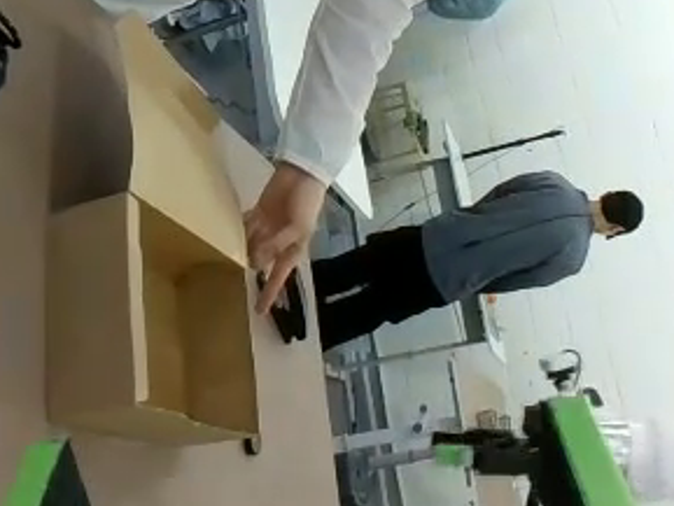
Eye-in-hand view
Input: what is distance of pixel [29, 38] to the camera
Use centimeters.
Output: 71.7 cm
Input: what is distance of pixel [29, 190] to the camera
Use centimeters.
Output: 67.9 cm
Input: what is distance of pixel [616, 92] to the camera
Use centimeters.
Output: 451.5 cm
Input: what is distance of pixel [488, 80] to the camera
Use centimeters.
Output: 484.8 cm
Input: what is distance of pixel [71, 383] to the camera
Use centimeters.
Output: 64.4 cm
Input: what is distance of pixel [658, 413] to the camera
Use centimeters.
Output: 403.8 cm
Input: What's the camera's distance to pixel [8, 89]? Use centimeters.
Output: 67.3 cm
Input: Pixel [8, 89] to pixel [29, 38], how far? Use centimeters.
Output: 7.2 cm
